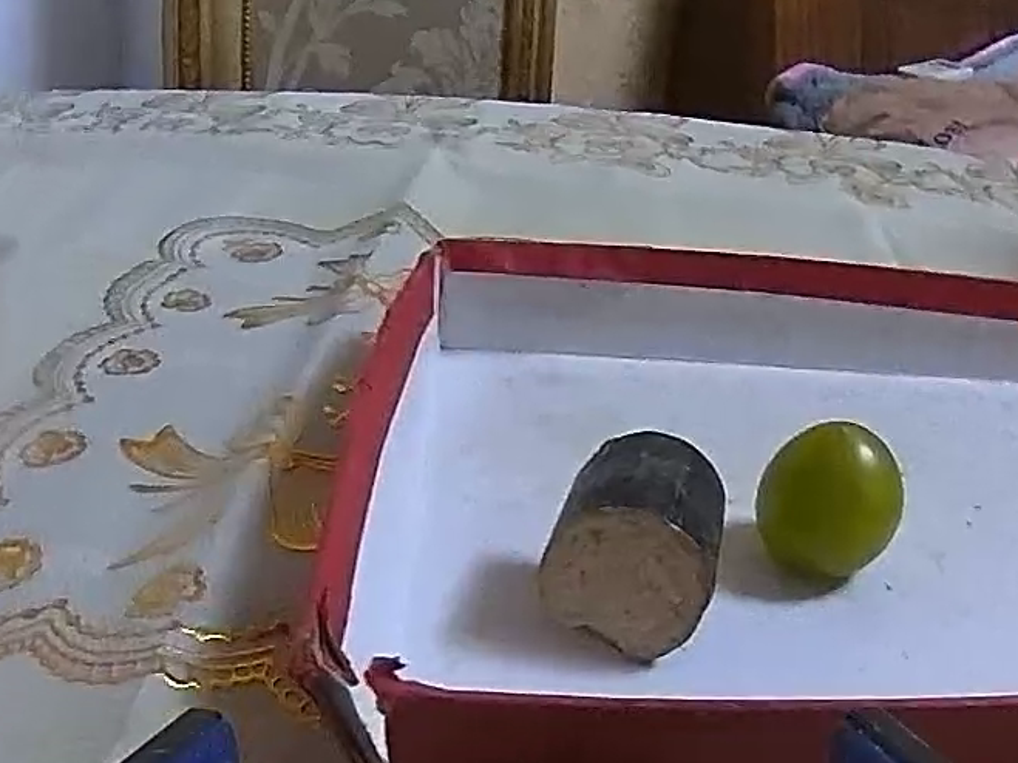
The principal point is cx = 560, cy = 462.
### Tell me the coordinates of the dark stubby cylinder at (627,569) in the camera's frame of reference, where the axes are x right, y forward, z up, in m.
0.017, 0.219, -0.022

